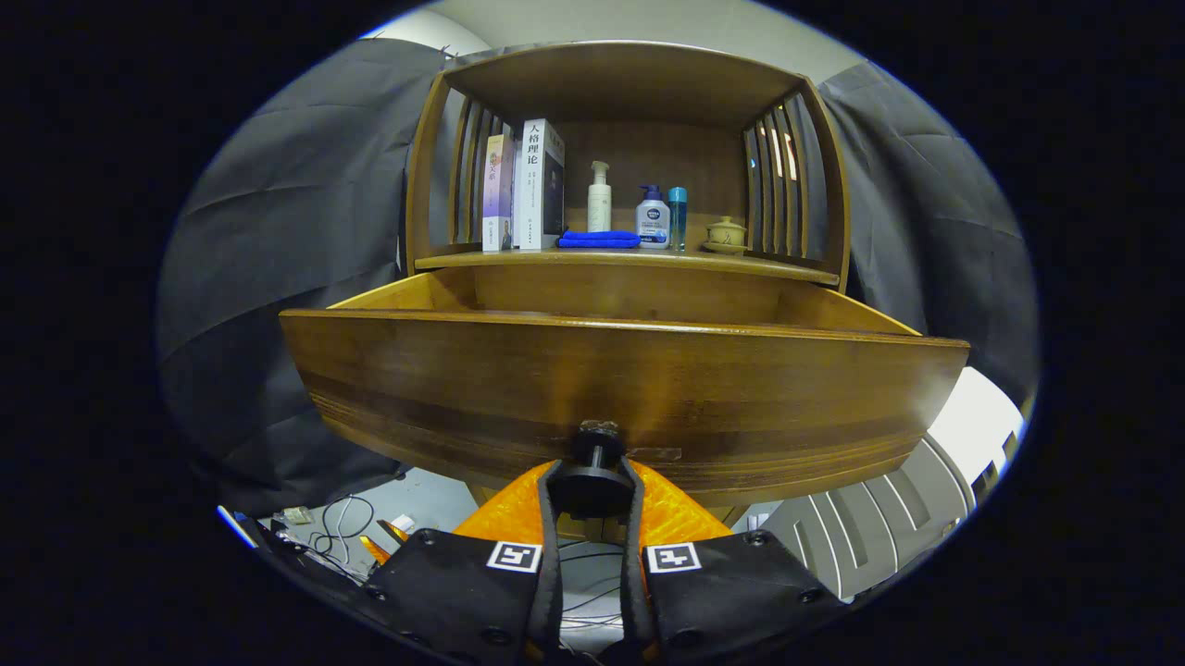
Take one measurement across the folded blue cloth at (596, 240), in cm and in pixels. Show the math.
True span: about 13.3 cm
Edge pixels: (558, 240), (641, 240)
Apparent span = 641 - 558 = 83 px
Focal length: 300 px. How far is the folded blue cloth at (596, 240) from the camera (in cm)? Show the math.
Depth = focal length * true span / apparent span = 300 * 13.3 / 83 = 48.1 cm
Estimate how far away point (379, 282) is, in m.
0.722
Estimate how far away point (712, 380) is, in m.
0.129
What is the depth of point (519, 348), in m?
0.131
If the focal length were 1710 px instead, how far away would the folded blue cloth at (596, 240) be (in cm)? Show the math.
Depth = focal length * true span / apparent span = 1710 * 13.3 / 83 = 274.0 cm
